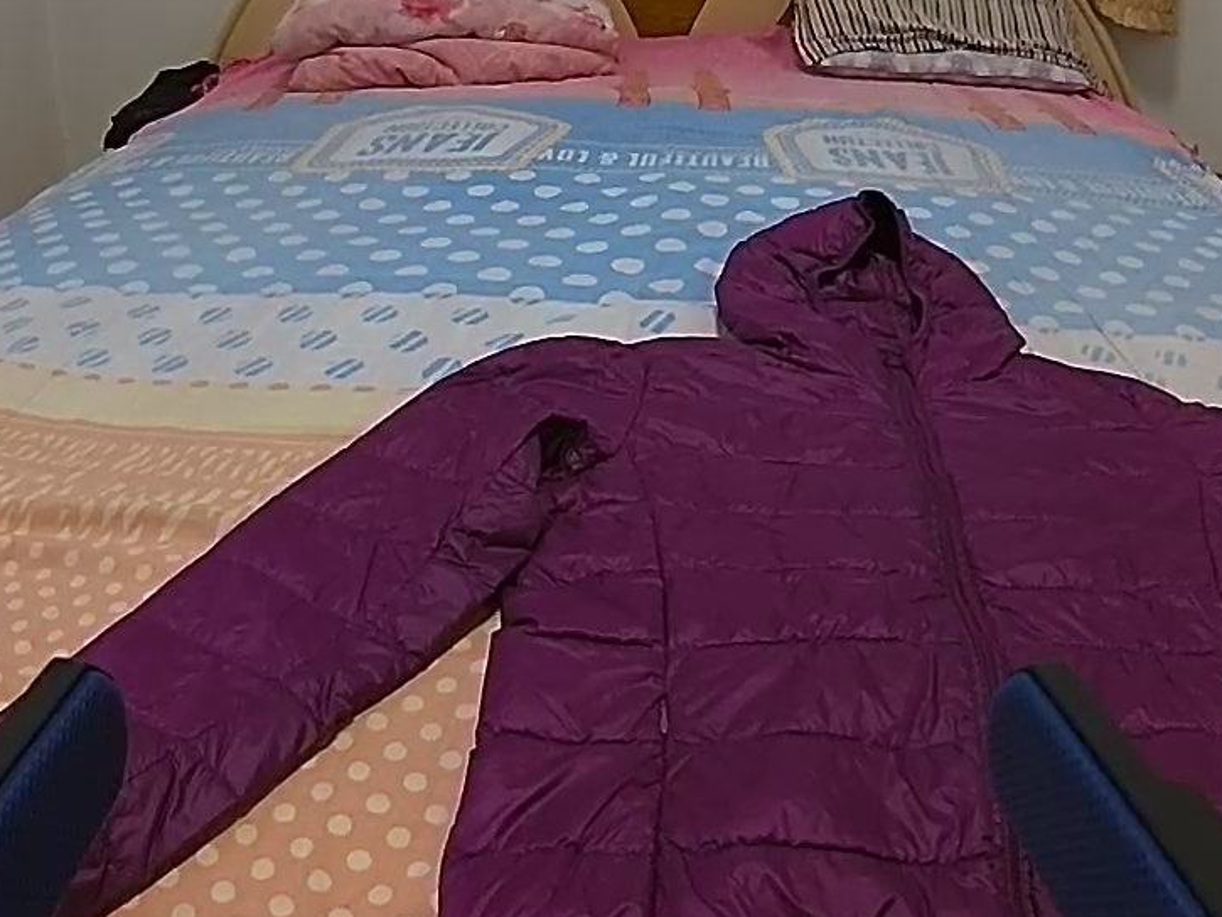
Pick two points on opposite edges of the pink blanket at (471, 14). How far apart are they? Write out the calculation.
Real size: about 55.7 cm
Opposite edges: (278, 29), (606, 4)
Size in pixels = sqrt((606 - 278)^2 + (29 - 4)^2) = 329 px
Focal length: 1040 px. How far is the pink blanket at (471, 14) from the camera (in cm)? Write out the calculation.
Depth = focal length * real size / size in pixels = 1040 * 55.7 / 329 = 176.1 cm
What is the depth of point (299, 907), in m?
0.356
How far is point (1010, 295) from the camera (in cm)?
86.6
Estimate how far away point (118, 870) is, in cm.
35.5
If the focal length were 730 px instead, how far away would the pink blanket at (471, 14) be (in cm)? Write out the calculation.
Depth = focal length * real size / size in pixels = 730 * 55.7 / 329 = 123.6 cm
